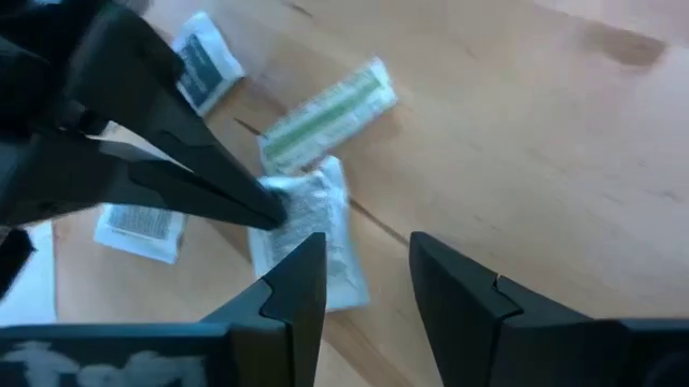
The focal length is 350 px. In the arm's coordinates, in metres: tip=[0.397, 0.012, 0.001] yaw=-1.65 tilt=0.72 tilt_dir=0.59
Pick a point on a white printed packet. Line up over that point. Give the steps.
White printed packet: pixel (334, 116)
Where the gripper would land: (388, 251)
Error right in the image ≈ -0.020 m
Error up in the image ≈ 0.051 m
Image right, in the arm's axes = (cos(yaw), sin(yaw)) = (cos(-1.65), sin(-1.65)) = (-0.079, -0.997)
Image up, in the arm's axes = (-sin(yaw), cos(yaw)) = (0.997, -0.079)
Move = error right × image right + error up × image up = -0.020 × (-0.079, -0.997) + 0.051 × (0.997, -0.079) = (0.052, 0.016) m
New position = tip + move = (0.397, 0.012) + (0.052, 0.016) = (0.449, 0.028) m
Distance to move = √(0.052² + 0.016²) = 0.054 m
Lined up before the move (within 0.02 m)? 0.054 ≥ 0.02, so no
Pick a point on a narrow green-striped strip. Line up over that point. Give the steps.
Narrow green-striped strip: pixel (314, 124)
Where the gripper would land: (388, 251)
Error right in the image ≈ -0.029 m
Error up in the image ≈ 0.049 m
Image right, in the arm's axes = (cos(yaw), sin(yaw)) = (cos(-1.65), sin(-1.65)) = (-0.079, -0.997)
Image up, in the arm's axes = (-sin(yaw), cos(yaw)) = (0.997, -0.079)
Move = error right × image right + error up × image up = -0.029 × (-0.079, -0.997) + 0.049 × (0.997, -0.079) = (0.051, 0.025) m
New position = tip + move = (0.397, 0.012) + (0.051, 0.025) = (0.448, 0.037) m
Distance to move = √(0.051² + 0.025²) = 0.057 m
Lined up before the move (within 0.02 m)? 0.057 ≥ 0.02, so no
